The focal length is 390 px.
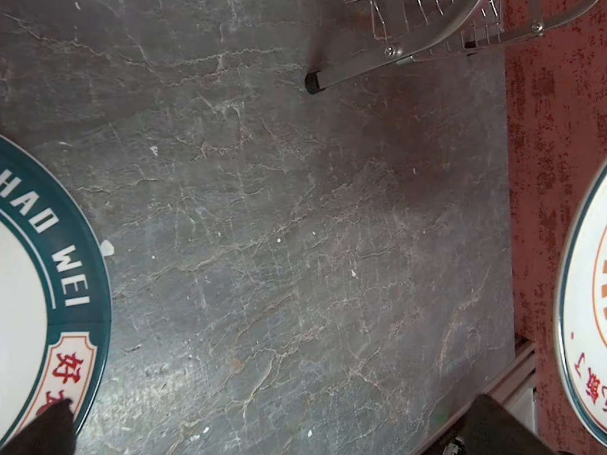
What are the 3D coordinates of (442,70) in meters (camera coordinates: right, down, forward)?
(0.164, -0.178, 0.477)

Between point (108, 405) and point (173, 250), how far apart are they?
85 mm

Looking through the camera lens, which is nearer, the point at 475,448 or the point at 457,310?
the point at 475,448

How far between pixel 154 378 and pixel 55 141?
13.7 cm

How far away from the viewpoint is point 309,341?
328 mm

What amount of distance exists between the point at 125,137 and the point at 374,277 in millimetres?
257

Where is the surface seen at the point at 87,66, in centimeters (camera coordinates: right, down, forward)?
(-11.6, -8.1, 19.7)

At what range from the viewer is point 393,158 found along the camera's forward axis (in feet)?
1.337

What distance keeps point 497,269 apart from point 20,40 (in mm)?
614

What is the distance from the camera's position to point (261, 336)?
0.958 ft

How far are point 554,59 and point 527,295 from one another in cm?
35.9

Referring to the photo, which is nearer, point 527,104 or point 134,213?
point 134,213

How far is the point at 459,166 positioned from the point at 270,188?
0.315m

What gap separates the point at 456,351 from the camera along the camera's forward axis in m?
0.513

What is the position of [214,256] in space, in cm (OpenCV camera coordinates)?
(-6.0, 1.7, 26.0)

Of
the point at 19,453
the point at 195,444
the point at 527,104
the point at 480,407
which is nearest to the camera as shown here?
the point at 19,453

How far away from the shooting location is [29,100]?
0.179 meters

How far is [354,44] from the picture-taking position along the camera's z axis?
14.01 inches

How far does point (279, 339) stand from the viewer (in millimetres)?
304

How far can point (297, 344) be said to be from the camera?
0.318 meters

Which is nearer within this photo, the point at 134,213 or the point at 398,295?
the point at 134,213

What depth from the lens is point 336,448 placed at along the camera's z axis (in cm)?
35.6

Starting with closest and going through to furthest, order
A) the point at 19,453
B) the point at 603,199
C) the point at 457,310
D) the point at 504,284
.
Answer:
the point at 19,453, the point at 603,199, the point at 457,310, the point at 504,284
